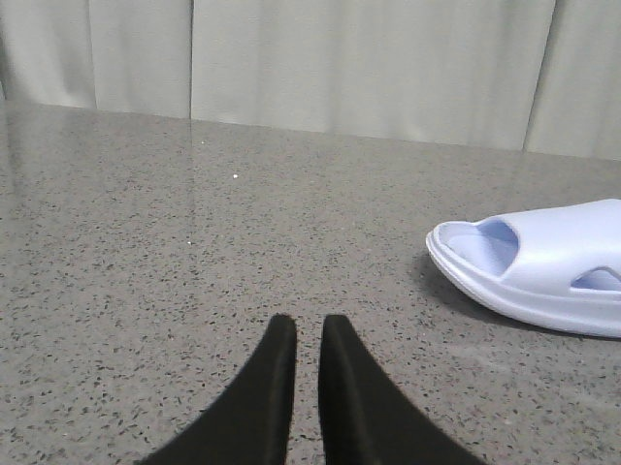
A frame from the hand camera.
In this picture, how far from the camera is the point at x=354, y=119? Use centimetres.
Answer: Maybe 61.9 centimetres.
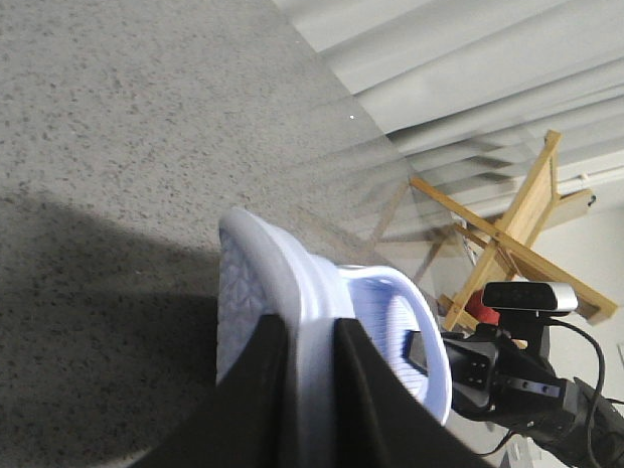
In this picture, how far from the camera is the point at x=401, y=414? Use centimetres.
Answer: Maybe 7.8 centimetres.
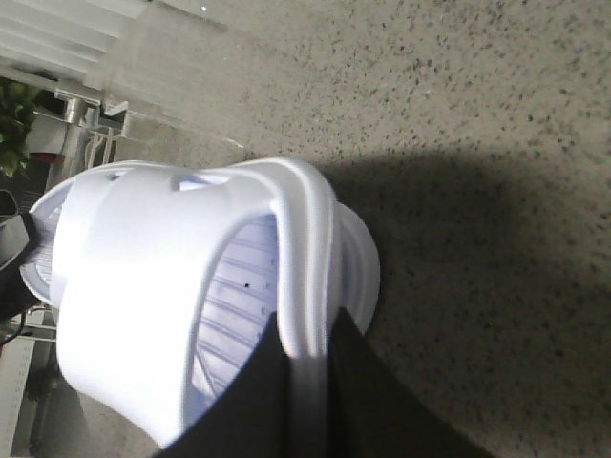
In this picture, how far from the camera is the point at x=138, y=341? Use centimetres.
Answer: Maybe 13.1 centimetres.
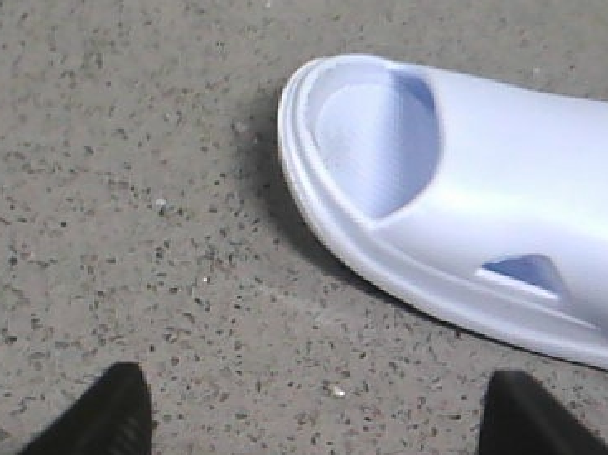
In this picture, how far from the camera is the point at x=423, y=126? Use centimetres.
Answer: Maybe 28.0 centimetres.
